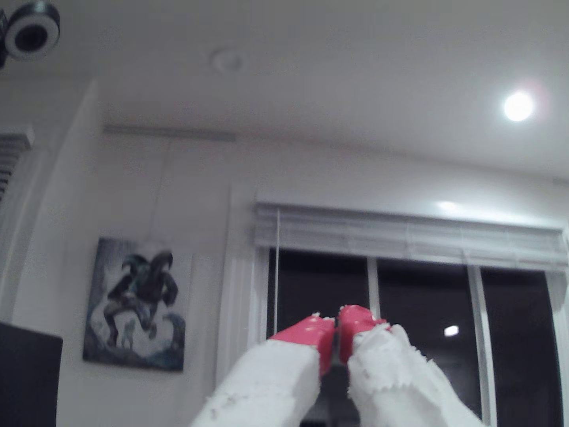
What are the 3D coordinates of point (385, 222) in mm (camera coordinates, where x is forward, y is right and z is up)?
(1811, 380, -33)

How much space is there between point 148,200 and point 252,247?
1.512ft

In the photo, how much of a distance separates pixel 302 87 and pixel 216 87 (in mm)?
328

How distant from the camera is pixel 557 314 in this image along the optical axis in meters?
1.755

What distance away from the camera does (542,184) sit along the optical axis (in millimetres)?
2066

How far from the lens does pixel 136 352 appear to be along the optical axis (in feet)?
5.076

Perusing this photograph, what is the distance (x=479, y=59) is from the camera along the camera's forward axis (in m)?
1.528

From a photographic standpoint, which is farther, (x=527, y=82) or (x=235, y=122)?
(x=235, y=122)

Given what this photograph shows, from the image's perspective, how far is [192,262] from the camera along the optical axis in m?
1.736

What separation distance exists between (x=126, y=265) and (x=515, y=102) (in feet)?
5.285

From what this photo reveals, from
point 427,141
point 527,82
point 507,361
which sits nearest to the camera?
point 527,82

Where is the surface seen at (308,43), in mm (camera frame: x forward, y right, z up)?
(1576, 78, 583)

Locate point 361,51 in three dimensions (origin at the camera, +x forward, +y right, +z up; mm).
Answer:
(1583, 263, 561)

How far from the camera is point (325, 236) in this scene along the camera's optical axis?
5.870 ft

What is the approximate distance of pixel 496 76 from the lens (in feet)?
5.184

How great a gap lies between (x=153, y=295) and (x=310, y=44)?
40.68 inches

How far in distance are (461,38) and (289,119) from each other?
0.778 metres

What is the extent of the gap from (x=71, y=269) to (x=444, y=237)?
4.741 ft

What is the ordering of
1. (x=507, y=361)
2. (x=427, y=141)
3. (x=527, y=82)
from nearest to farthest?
1. (x=527, y=82)
2. (x=507, y=361)
3. (x=427, y=141)

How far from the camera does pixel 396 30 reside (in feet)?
4.877

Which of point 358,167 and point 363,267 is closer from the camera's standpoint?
point 363,267

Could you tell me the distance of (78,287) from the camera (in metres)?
1.643
